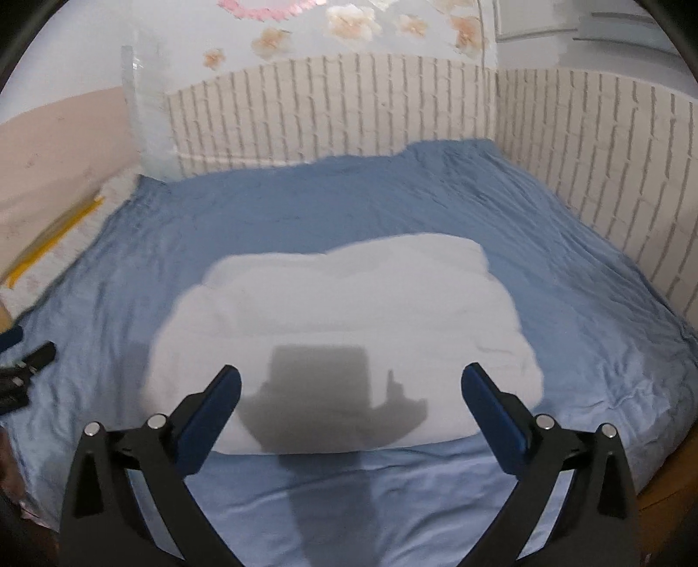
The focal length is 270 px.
Depth to pixel (384, 71), please. Report lengths in centimeters. Return JSON. -> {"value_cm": 95.9}
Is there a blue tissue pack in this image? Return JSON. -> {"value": false}
does the bedsheet seen at (567, 271) sit further than 100cm away from the lens
Return JSON. -> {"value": false}
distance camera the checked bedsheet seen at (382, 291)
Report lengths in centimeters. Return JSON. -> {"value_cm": null}
How much more distant from the viewpoint is pixel (356, 89) than pixel (553, 371)? Report lengths in centimeters. Return JSON. -> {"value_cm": 64.0}
